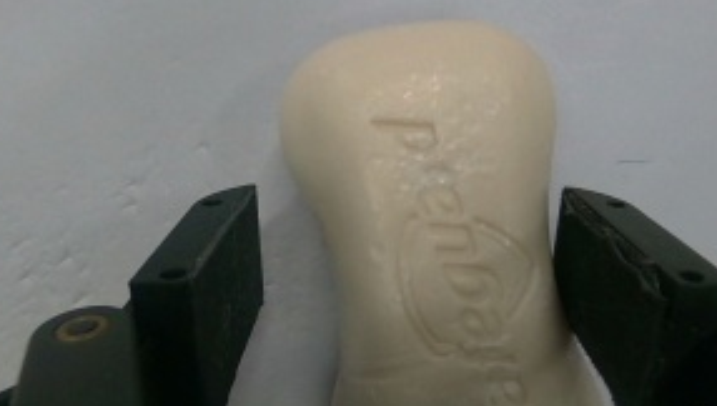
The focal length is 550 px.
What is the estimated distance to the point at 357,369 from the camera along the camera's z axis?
3.21 inches

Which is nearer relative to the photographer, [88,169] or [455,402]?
[455,402]

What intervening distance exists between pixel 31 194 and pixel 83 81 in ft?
0.087

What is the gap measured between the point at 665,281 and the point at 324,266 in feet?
0.221

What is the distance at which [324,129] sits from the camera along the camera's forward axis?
0.292ft

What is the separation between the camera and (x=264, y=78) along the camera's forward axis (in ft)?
0.396

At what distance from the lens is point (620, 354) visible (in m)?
0.076

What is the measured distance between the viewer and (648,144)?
0.121 meters

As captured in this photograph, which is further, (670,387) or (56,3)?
(56,3)

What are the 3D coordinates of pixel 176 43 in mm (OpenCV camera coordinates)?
(-39, -34, 121)

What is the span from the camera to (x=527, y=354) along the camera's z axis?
0.078 metres

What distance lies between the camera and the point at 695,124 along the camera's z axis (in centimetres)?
12.2

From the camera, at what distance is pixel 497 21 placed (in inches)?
4.85

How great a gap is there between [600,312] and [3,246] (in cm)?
11.7

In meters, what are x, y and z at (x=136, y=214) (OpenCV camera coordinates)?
(-0.047, 0.003, 0.117)

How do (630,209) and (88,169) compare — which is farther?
(88,169)

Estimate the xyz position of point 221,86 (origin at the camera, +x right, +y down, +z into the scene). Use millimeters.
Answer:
(-29, -25, 120)

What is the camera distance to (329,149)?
9.1cm
